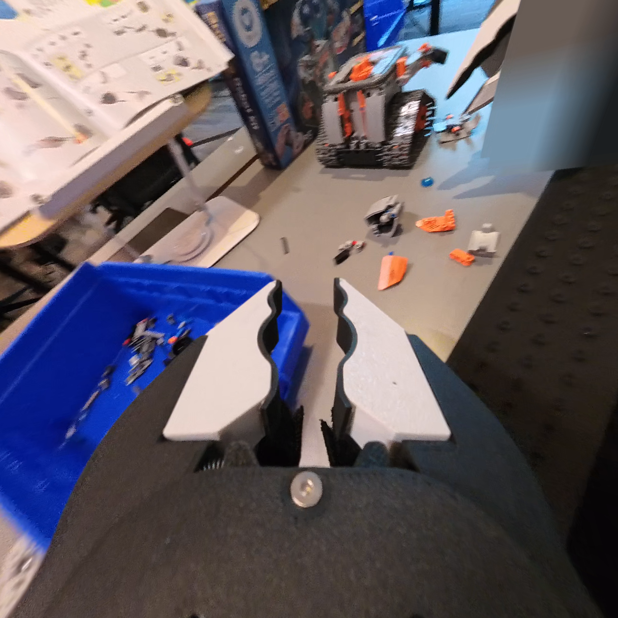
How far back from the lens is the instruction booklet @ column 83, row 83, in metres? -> 0.287m
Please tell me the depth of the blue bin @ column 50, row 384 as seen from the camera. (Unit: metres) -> 0.306m
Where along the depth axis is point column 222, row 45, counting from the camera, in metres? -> 0.352m
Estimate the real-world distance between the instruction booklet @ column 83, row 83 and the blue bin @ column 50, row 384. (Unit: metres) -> 0.344m
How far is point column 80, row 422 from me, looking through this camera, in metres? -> 0.324m
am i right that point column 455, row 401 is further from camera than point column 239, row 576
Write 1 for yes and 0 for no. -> 1
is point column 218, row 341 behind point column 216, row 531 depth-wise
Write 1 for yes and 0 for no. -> 1
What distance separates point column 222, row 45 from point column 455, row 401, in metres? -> 0.500m
